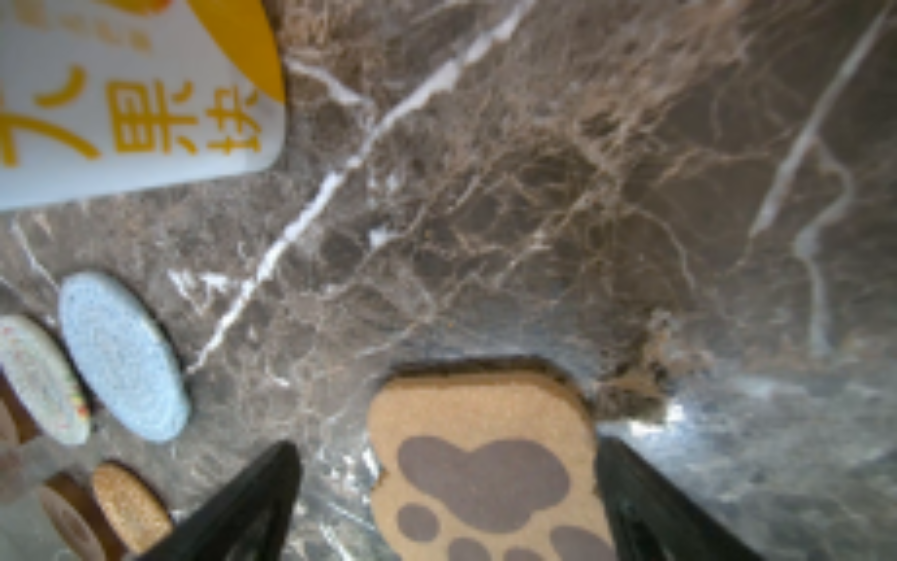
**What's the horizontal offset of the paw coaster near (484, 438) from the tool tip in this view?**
1.5 cm right

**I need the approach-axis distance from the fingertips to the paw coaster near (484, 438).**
1.6 cm

